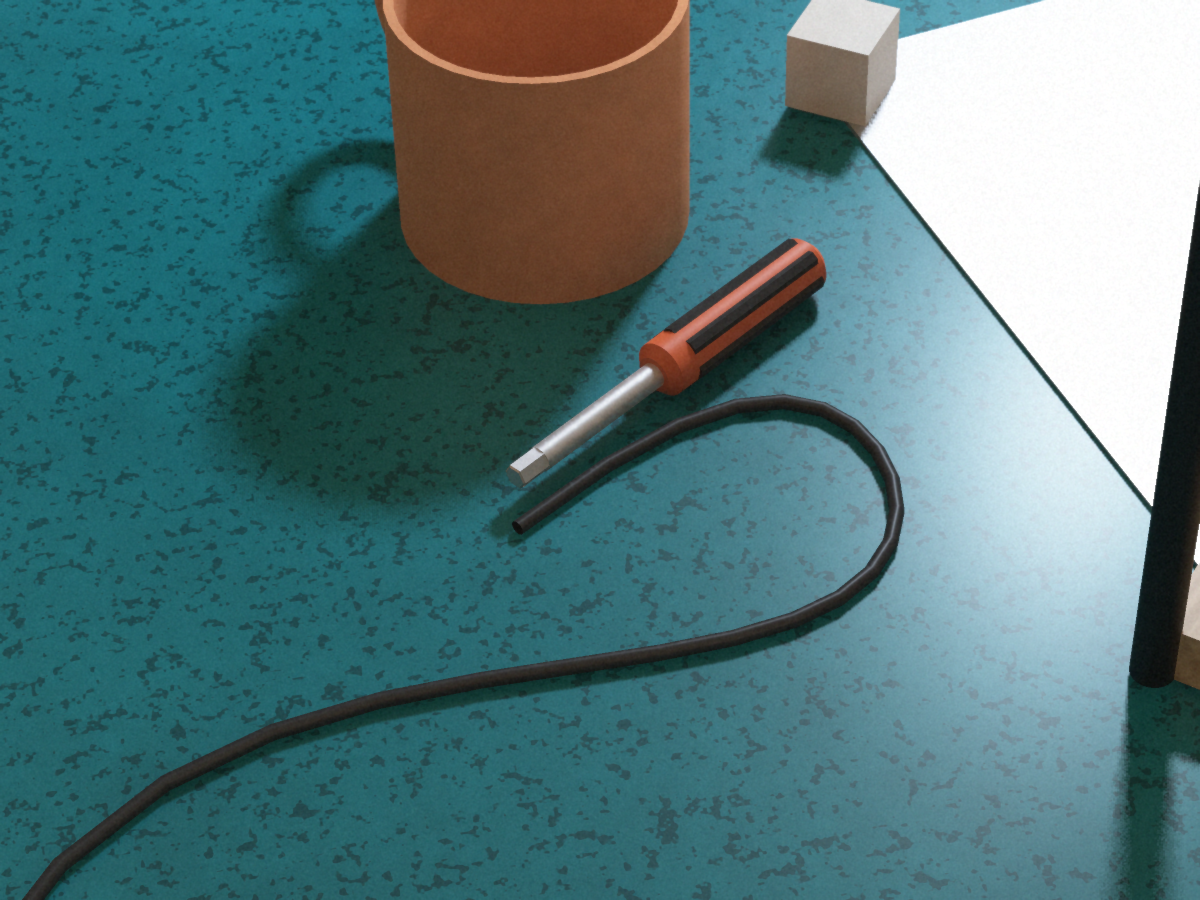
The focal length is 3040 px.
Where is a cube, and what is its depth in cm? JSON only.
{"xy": [842, 58], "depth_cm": 94.8}
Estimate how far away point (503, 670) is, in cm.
78.9
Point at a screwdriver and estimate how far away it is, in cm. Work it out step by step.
Location: (691, 346)
Edges: (647, 343), (682, 390)
Span in pixels = sqrt((682 - 647)**2 + (390 - 343)**2) = 59 px
Real span ~ 1.7 cm
Distance from the camera = focal length * real span / span in pixels = 3040 * 1.7 / 59 = 87.6 cm
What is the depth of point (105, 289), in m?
0.913
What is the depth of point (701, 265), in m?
0.915
